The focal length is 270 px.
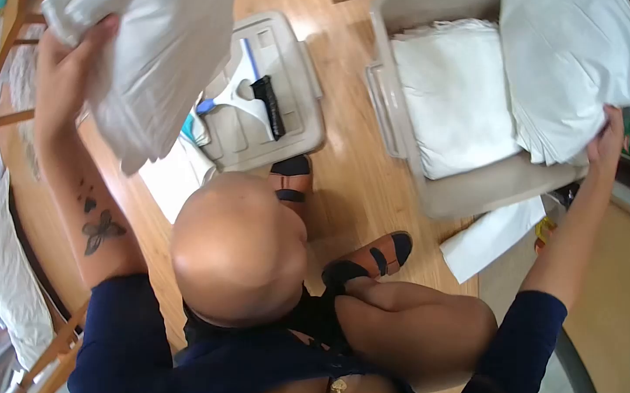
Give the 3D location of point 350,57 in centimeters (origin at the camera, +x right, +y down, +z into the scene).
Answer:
(7.7, -28.8, 50.5)

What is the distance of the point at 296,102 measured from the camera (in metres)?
0.522

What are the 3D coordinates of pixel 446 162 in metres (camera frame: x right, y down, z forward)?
(0.220, -0.055, 0.409)

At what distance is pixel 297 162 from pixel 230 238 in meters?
0.395

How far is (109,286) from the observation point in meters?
0.229

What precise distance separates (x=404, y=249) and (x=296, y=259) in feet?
1.371

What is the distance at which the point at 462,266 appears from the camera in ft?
1.979

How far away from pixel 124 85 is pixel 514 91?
1.774ft

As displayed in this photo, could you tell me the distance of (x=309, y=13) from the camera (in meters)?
0.478

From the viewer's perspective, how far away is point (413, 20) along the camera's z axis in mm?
439

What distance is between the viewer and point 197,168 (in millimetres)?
546

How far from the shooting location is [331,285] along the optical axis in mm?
589

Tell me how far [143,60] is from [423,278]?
0.752 metres

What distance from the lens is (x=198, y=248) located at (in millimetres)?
203

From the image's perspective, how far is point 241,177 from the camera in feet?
0.782

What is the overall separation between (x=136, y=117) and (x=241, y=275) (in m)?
0.193

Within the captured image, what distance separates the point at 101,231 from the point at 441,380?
1.422 feet

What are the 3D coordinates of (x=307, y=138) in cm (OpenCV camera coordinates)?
(-1.5, -11.8, 54.1)
